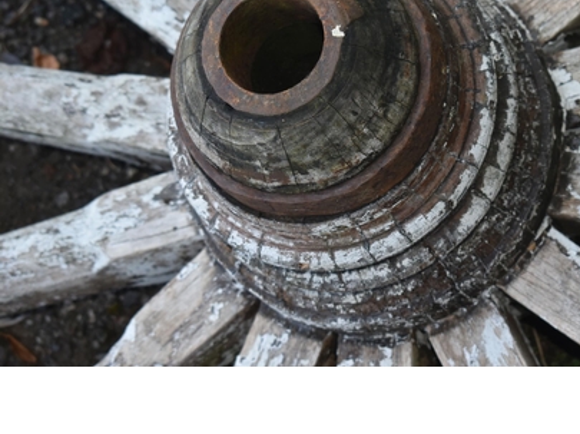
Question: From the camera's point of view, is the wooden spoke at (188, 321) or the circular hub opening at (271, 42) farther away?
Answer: wooden spoke

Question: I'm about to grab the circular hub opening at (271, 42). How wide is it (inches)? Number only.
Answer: 2.6

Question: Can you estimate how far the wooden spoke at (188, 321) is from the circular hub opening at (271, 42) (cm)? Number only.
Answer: 24.9

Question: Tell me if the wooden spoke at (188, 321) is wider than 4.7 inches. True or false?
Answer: false

